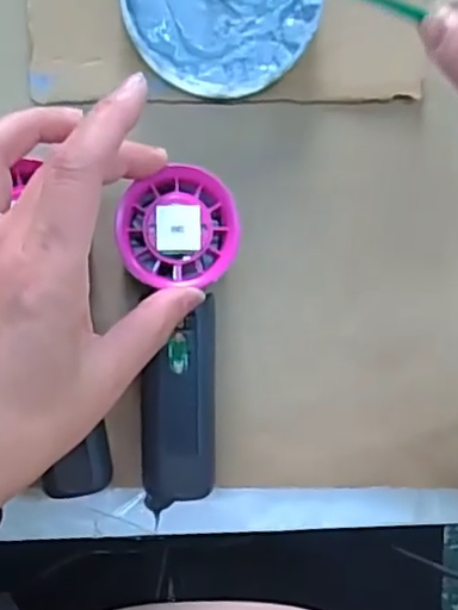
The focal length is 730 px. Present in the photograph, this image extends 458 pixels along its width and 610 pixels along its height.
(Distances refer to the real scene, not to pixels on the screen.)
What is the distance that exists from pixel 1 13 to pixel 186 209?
0.515ft

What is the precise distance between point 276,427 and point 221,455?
0.03 m

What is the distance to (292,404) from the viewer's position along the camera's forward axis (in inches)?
15.51

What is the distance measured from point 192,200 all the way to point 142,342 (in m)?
0.07

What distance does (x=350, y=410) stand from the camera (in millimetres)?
392

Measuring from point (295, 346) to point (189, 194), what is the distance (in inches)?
4.14

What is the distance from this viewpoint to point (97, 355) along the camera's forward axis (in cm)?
29.1

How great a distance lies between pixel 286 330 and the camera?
0.40m

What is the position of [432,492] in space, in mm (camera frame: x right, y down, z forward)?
(113, 104, 397)

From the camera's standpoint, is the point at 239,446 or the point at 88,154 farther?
the point at 239,446

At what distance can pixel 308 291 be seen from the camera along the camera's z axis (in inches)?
15.76

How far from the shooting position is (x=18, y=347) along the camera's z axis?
0.26 metres

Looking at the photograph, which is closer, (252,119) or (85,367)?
(85,367)

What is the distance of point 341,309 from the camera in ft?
1.30

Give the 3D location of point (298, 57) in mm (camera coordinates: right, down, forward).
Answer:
(34, -122, 389)

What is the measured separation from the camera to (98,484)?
0.35 metres

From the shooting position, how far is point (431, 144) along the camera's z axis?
403 mm

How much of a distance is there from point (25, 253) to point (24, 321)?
0.084 ft

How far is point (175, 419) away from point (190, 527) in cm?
7.4

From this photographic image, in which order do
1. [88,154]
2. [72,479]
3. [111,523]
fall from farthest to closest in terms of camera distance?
[111,523]
[72,479]
[88,154]

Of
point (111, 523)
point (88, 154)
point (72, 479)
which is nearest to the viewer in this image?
point (88, 154)

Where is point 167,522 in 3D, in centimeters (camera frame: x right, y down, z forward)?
(-3.3, 11.8, 38.1)

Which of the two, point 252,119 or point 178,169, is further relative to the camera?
point 252,119
